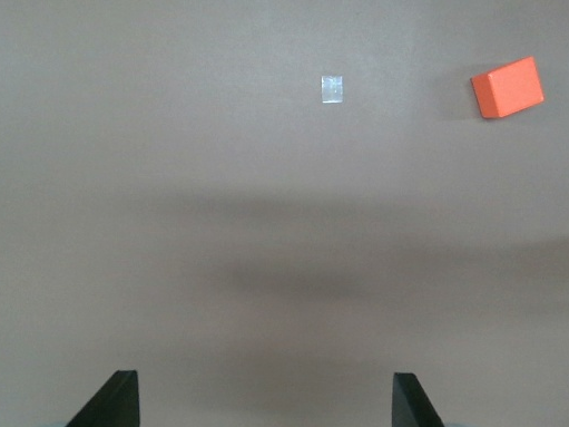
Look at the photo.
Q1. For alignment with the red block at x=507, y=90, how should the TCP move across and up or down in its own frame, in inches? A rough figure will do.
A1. right: 9 in, then up: 7 in

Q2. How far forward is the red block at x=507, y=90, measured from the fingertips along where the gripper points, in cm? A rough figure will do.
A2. roughly 31 cm

